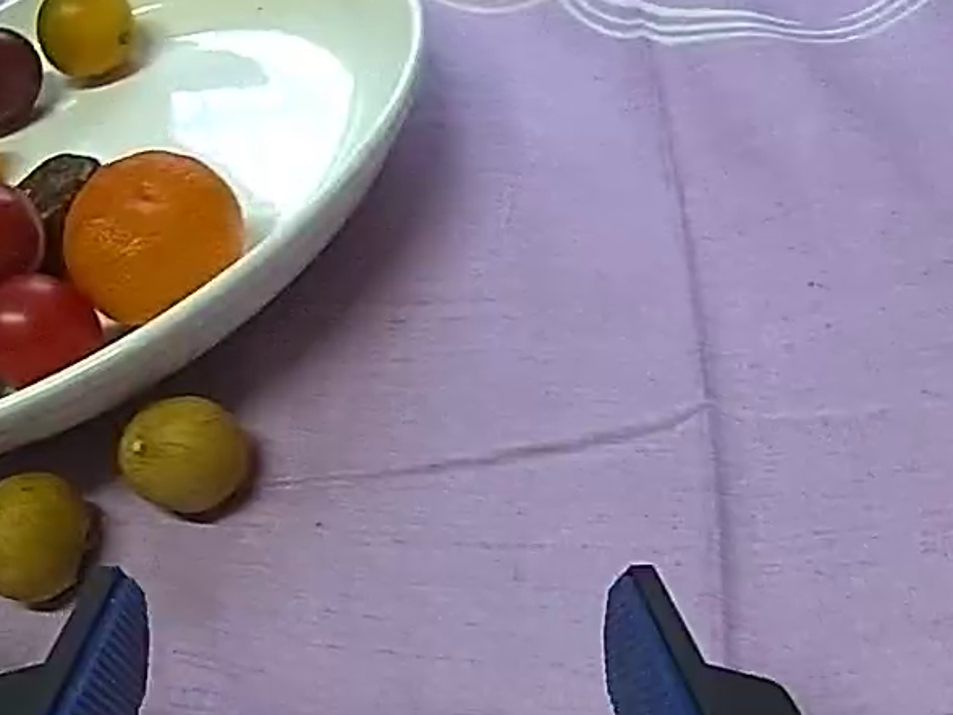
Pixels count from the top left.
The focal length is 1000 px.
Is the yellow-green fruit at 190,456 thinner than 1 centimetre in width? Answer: nope
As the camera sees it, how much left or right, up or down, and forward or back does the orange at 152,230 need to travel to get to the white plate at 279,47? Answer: 2 centimetres right, then 7 centimetres up, then 10 centimetres forward
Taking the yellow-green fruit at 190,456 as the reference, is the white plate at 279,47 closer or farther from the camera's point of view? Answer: farther
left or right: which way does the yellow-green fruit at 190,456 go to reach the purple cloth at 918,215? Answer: right
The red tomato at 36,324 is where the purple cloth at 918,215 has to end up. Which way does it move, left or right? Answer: left
